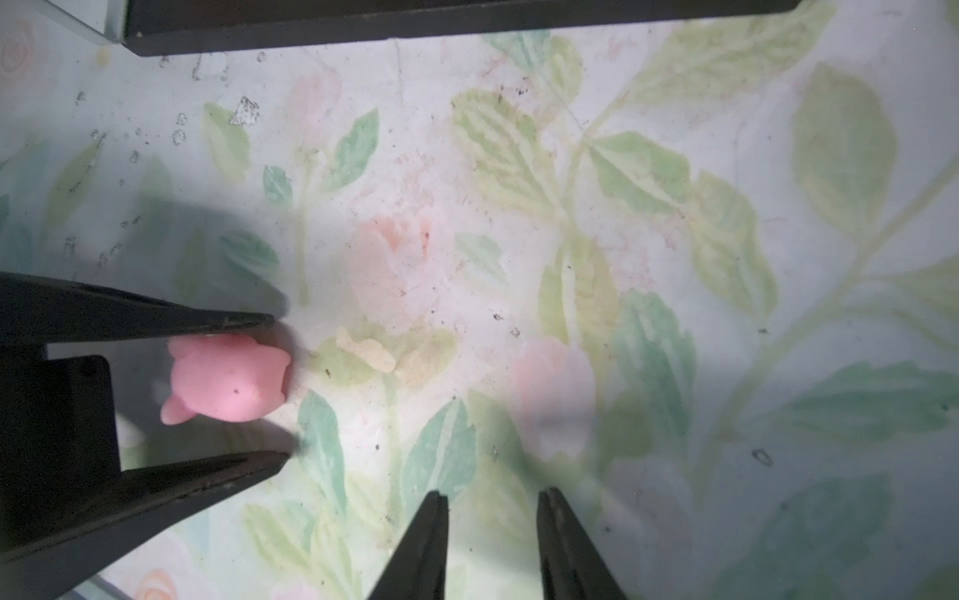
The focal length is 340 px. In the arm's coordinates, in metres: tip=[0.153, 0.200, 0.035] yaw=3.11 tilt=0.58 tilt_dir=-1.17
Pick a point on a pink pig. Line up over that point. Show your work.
Pink pig: at (228, 371)
Spot straight below the gripper: (505, 465)
Error right in the picture ≈ -0.103 m
Error up in the picture ≈ 0.030 m
Picture right, in the arm's axes = (cos(yaw), sin(yaw)) = (cos(3.11), sin(3.11)) = (-1.000, 0.032)
Picture up, in the arm's axes = (-sin(yaw), cos(yaw)) = (-0.032, -1.000)
Move = error right × picture right + error up × picture up = -0.103 × (-1.000, 0.032) + 0.030 × (-0.032, -1.000) = (0.102, -0.033) m
Goal = tip + move = (0.153, 0.200) + (0.102, -0.033) = (0.255, 0.167) m
Distance to move = √(0.102² + (-0.033)²) = 0.107 m
Lined up already (within 0.02 m)? 0.107 ≥ 0.02, so no
